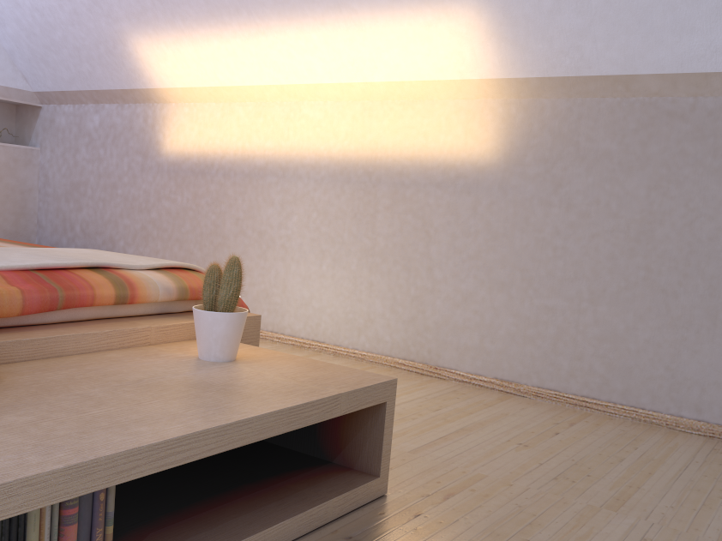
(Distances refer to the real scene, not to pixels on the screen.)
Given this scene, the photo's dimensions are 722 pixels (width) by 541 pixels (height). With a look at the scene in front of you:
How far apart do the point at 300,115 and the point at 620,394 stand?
6.62 feet

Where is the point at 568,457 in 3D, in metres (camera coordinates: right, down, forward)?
(0.65, 0.59, 2.40)

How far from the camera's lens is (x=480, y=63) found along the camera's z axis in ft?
10.4

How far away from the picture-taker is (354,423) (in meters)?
1.95

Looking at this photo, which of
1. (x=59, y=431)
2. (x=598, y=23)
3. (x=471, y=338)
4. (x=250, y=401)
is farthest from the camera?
(x=471, y=338)

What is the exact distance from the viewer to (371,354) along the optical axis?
361 cm

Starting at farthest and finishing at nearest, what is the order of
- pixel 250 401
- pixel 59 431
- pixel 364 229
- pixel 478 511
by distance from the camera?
pixel 364 229
pixel 478 511
pixel 250 401
pixel 59 431

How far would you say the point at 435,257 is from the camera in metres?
3.43

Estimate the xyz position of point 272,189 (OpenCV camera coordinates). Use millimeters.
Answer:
(-461, -423, 3947)

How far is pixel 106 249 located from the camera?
4.69 metres

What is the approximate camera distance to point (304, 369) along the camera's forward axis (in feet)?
6.36

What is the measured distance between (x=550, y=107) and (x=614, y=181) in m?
0.41

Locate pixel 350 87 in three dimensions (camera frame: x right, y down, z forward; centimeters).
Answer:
(-5, -87, 360)

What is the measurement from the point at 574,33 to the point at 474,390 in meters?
1.48

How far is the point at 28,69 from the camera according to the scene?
4.79 meters

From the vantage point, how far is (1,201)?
486 centimetres

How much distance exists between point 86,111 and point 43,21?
0.60 m

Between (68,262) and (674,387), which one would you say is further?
(674,387)

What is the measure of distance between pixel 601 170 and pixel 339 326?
1.44 m

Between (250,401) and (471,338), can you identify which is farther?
(471,338)

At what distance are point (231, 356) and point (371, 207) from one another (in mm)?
1783

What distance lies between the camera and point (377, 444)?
191 centimetres

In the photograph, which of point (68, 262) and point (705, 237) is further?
point (705, 237)
